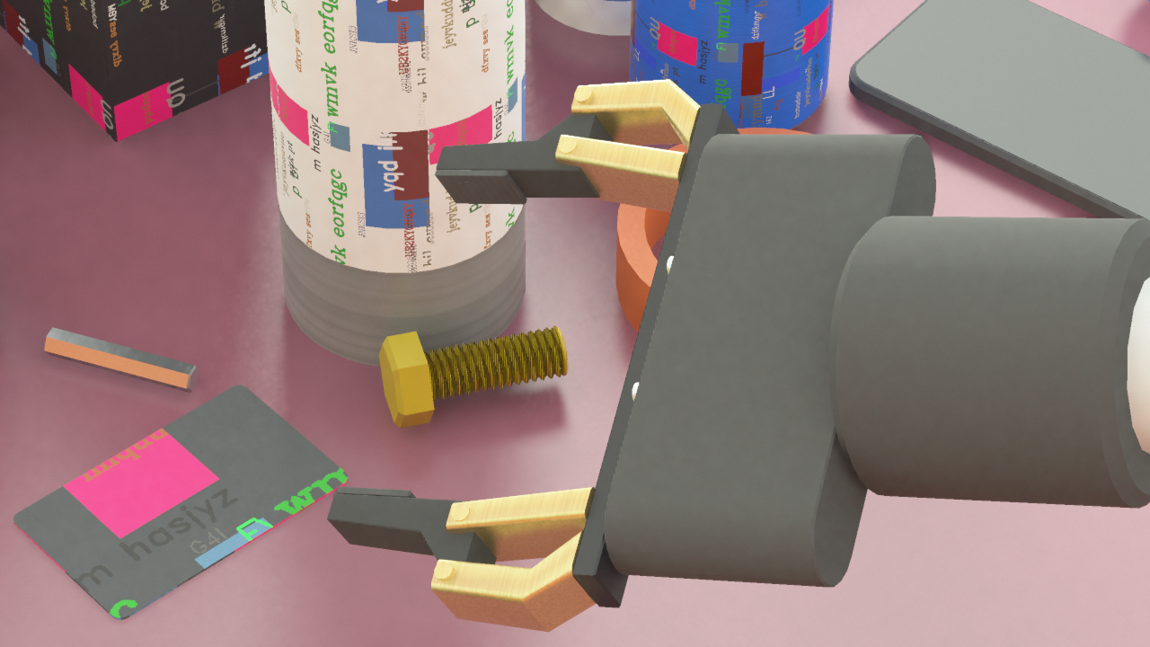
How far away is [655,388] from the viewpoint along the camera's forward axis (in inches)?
32.72

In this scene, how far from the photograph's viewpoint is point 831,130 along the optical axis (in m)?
1.198

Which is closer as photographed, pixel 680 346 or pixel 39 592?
pixel 680 346

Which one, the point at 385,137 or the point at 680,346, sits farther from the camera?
the point at 385,137

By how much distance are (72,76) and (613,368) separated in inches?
8.55

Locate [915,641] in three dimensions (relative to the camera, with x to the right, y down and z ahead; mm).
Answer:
(97, 91, 1037)

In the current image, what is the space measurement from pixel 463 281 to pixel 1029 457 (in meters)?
0.342

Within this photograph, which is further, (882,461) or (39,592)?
(39,592)

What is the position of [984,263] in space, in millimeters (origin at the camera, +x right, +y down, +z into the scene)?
(89, -13, 791)

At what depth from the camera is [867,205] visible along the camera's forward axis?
2.739 feet

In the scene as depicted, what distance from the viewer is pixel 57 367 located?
1.115 meters

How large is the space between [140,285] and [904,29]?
27.4 centimetres

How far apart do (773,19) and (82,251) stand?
0.758ft

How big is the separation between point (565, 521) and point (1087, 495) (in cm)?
12.0

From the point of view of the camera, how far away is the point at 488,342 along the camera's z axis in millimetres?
1100

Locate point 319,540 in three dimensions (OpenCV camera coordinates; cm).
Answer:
(-7.5, 6.3, 106.4)

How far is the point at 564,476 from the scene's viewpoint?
42.65 inches

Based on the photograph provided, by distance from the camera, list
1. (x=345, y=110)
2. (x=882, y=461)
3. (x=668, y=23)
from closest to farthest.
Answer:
(x=882, y=461) → (x=345, y=110) → (x=668, y=23)

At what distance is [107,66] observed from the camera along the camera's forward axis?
1.168m

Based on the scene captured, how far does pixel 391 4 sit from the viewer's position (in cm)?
101.8

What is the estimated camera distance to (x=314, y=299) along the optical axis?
111.0 centimetres

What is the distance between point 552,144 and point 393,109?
0.164m

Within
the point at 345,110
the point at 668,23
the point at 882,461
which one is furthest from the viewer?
the point at 668,23
